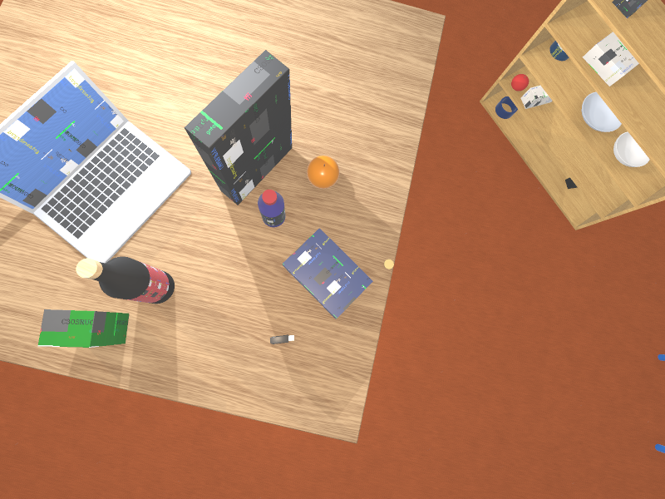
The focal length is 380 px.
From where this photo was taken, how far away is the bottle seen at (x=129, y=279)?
67.1 centimeters
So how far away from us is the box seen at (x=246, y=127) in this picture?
68.7 centimeters
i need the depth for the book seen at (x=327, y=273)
88.3 centimeters
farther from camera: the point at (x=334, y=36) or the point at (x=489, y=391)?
the point at (x=489, y=391)
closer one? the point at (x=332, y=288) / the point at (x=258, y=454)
the point at (x=332, y=288)
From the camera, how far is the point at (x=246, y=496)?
147.6 centimeters
